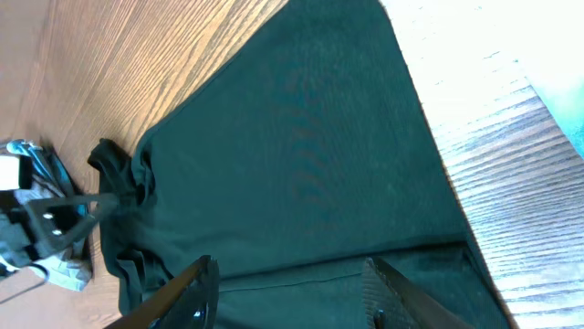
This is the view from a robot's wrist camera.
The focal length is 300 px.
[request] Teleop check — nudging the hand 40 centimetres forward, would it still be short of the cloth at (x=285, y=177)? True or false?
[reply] false
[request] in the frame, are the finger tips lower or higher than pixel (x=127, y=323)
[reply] higher
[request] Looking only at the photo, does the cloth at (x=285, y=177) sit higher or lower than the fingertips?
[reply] higher
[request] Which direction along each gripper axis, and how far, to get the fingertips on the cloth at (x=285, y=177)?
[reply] left 0.5 centimetres, then down 5.7 centimetres, then forward 17.7 centimetres
